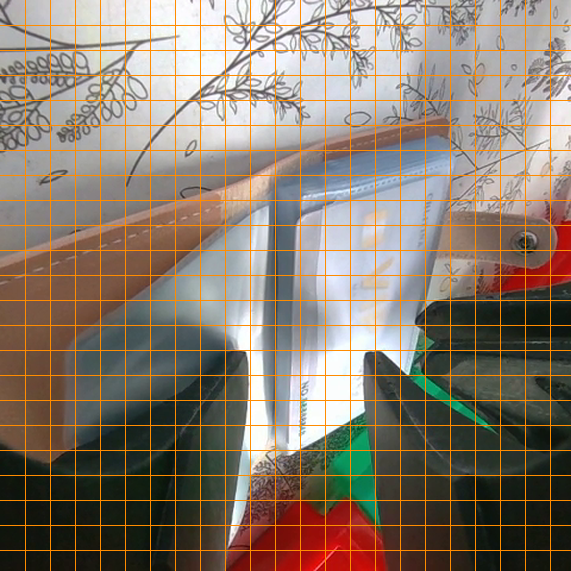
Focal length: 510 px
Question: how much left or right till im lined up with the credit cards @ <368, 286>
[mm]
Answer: right: 18mm

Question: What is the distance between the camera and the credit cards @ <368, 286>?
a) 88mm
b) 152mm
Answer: b

